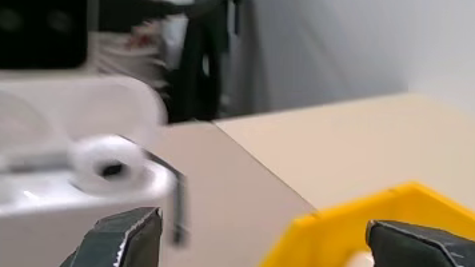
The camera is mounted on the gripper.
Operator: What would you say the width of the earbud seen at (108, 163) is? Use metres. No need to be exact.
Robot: approximately 0.02m
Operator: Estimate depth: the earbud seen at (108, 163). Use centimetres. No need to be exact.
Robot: approximately 14cm
